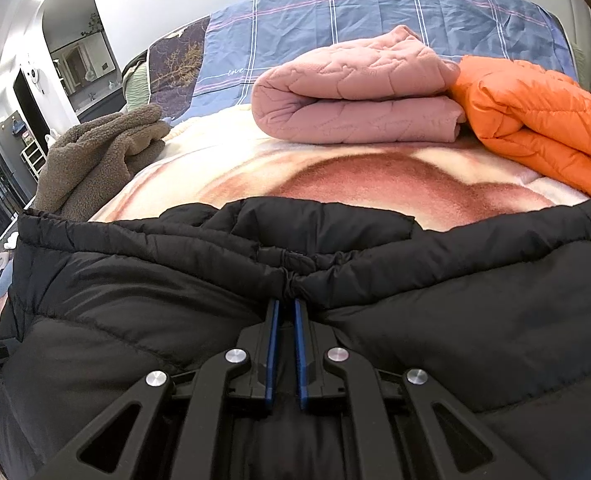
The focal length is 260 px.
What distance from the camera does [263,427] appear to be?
0.065 m

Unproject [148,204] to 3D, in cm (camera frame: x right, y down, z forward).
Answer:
(-16.5, -4.0, 25.1)

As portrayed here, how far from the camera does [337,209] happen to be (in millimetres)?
144

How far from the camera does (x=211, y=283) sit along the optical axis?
123mm

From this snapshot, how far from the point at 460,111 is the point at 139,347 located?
0.947 feet

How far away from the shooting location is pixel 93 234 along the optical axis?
14.2 centimetres

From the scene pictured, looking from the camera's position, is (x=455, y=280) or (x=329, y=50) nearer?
(x=455, y=280)

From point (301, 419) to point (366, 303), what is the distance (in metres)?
0.063

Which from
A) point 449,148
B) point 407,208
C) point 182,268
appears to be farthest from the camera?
point 449,148

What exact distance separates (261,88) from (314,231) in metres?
0.185

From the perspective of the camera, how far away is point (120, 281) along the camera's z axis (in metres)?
0.123

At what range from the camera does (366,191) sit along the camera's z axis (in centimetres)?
17.9

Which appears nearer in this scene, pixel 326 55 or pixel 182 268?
pixel 182 268

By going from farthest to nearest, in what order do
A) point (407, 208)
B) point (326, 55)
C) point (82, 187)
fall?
point (82, 187), point (326, 55), point (407, 208)

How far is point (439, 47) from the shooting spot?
54.3cm

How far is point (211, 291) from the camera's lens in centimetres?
11.9

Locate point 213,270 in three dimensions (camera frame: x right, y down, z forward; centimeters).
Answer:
(-4.1, 1.5, 12.2)

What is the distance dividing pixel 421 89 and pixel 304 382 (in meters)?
0.248

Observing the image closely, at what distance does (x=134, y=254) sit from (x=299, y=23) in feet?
3.177

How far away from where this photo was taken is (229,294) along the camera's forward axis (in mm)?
121

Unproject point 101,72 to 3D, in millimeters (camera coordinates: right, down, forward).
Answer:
(-2691, -2363, 2180)

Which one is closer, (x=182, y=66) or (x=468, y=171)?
(x=468, y=171)

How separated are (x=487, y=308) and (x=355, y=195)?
0.120 m
